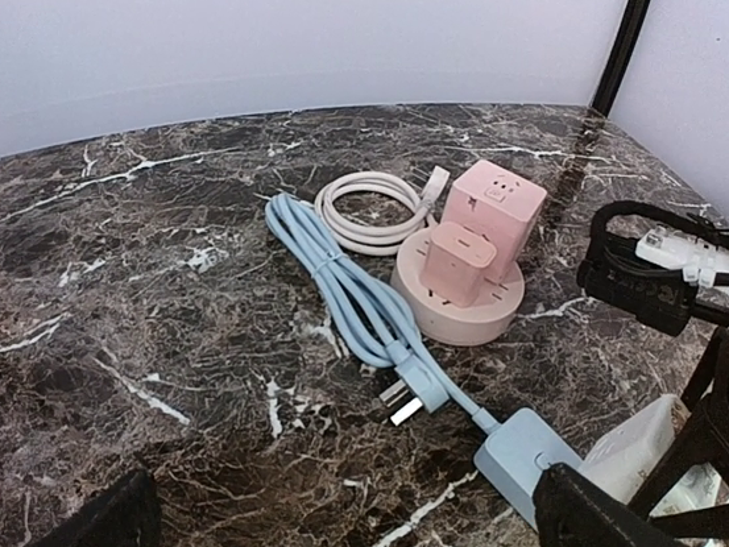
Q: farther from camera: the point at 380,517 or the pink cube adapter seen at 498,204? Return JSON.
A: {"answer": "pink cube adapter seen at 498,204"}
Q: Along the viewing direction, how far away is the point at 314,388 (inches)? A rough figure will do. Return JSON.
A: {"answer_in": 11}
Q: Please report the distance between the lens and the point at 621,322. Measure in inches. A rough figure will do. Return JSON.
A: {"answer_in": 14}
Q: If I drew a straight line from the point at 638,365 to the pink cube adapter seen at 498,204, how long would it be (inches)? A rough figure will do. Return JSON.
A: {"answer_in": 7}
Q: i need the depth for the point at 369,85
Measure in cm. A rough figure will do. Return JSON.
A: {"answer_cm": 59}
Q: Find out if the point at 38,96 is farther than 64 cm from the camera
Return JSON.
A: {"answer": false}
